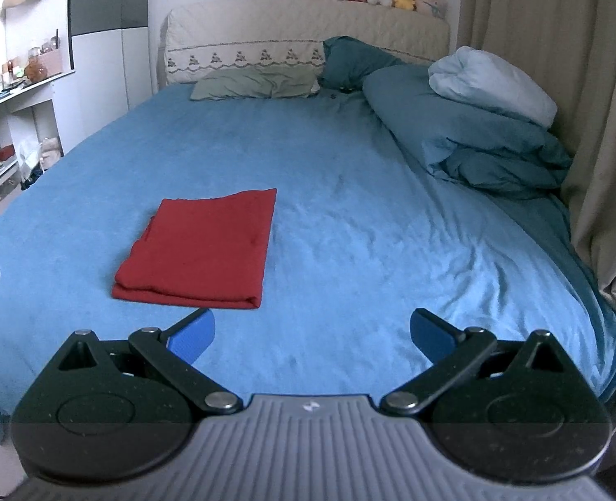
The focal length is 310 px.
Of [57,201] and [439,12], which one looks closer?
[57,201]

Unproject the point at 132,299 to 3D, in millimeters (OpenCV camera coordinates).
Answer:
(-274, 77, 419)

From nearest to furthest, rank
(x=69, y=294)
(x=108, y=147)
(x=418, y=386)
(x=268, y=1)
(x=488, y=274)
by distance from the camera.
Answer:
(x=418, y=386) → (x=69, y=294) → (x=488, y=274) → (x=108, y=147) → (x=268, y=1)

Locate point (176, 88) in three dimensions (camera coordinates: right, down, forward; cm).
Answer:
(-83.2, -101.3, 160.5)

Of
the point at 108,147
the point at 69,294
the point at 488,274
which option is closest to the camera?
the point at 69,294

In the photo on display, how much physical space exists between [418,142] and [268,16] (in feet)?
4.60

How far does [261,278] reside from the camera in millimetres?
480

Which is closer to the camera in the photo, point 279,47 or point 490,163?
point 490,163

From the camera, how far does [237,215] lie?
609 millimetres

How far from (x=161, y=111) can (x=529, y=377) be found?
63.29 inches

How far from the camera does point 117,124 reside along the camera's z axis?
1.10 m

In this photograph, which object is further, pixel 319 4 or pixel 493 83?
pixel 319 4

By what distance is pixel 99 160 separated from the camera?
32.49 inches

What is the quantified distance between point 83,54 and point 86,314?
1.43m

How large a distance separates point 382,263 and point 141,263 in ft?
1.39

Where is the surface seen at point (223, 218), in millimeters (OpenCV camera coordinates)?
(-170, -65, 599)

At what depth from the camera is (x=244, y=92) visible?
4.666ft

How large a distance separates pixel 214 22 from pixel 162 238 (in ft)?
5.47

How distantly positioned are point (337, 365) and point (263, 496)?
35.5cm

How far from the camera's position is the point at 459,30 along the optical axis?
4.522 ft

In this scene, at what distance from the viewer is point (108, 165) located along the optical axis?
0.80 m

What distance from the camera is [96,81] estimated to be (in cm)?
113.1

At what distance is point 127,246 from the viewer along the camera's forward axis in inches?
20.43
